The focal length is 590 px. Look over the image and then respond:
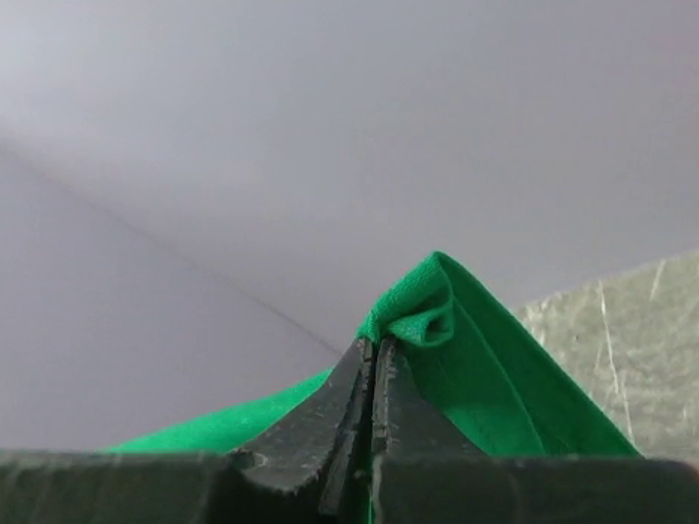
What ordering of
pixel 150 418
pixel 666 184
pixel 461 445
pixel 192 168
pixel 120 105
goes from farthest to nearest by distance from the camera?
1. pixel 150 418
2. pixel 192 168
3. pixel 120 105
4. pixel 666 184
5. pixel 461 445

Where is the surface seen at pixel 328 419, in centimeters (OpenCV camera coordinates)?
(-0.3, 2.5, 9.2)

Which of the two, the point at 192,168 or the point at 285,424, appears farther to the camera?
the point at 192,168

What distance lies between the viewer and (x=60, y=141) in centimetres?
87.7

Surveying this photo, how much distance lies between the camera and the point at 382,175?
75.7 centimetres

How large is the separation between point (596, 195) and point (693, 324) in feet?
0.61

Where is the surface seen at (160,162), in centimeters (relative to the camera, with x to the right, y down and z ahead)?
(-26.5, -14.0, 85.8)

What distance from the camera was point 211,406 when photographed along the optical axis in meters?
1.02

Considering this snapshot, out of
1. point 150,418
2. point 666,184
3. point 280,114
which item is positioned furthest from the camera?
point 150,418

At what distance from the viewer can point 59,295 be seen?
0.93 m

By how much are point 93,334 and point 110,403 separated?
0.11m

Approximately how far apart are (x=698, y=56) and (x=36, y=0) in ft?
2.25

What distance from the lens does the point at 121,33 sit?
683 mm

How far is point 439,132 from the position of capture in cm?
67.1

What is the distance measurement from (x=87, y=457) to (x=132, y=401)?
986 mm

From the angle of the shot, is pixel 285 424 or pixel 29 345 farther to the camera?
pixel 29 345

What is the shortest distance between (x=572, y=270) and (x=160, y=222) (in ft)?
2.14

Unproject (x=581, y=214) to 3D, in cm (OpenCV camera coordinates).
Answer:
(28.8, -5.9, 71.0)

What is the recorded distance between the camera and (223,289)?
110.1 cm

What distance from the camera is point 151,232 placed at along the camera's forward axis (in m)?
1.02

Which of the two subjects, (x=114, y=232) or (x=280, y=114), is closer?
(x=280, y=114)

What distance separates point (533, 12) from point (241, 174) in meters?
0.45

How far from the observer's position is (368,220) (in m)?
0.84
